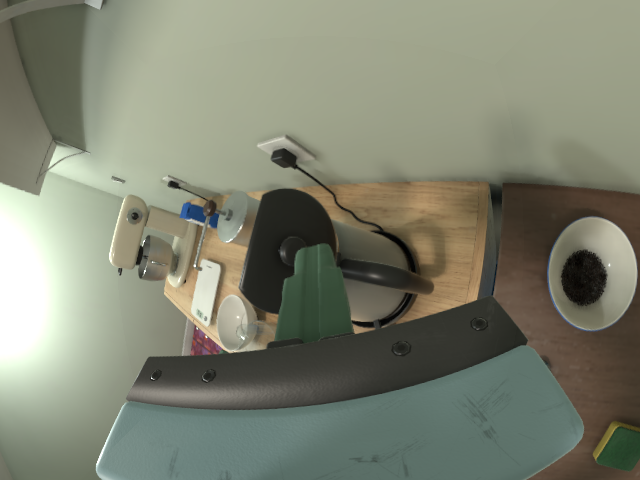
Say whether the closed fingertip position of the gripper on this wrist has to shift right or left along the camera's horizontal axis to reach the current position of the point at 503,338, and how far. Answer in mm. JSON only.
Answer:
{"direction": "right", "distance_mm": 44}

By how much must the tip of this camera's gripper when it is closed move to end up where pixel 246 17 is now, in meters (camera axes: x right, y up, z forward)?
(-0.069, 0.228, 0.027)

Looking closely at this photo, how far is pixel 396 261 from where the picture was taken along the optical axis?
0.382 meters

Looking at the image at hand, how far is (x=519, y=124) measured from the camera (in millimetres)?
224

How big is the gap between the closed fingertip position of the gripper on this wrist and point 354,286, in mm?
169

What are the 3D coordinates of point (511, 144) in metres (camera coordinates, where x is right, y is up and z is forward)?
(0.257, 0.128, 0.265)

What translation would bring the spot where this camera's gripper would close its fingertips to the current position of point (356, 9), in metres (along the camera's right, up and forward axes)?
(0.033, 0.207, 0.005)

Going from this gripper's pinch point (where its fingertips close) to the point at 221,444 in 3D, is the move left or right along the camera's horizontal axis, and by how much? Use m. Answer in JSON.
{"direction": "left", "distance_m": 0.018}

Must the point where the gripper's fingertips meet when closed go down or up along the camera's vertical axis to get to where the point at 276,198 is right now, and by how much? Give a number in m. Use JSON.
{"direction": "up", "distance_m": 0.048}

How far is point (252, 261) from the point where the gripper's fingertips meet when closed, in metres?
0.077

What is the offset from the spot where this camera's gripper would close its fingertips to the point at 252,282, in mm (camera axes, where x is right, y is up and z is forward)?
(-54, -23, 55)

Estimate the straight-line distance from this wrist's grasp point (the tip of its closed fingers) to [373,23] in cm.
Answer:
20.9

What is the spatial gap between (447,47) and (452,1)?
52 millimetres

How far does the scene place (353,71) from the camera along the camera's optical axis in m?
0.239

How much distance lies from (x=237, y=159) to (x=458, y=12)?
0.540m

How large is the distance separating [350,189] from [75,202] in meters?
2.370

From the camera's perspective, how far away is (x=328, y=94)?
289mm

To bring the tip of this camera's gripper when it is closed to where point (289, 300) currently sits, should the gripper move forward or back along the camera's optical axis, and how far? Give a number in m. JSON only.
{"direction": "back", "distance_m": 0.047}

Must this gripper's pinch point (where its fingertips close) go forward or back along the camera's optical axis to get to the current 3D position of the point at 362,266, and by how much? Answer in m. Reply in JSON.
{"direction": "forward", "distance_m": 0.113}

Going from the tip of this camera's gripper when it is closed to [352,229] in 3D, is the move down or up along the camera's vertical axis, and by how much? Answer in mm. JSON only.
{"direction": "up", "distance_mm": 26}
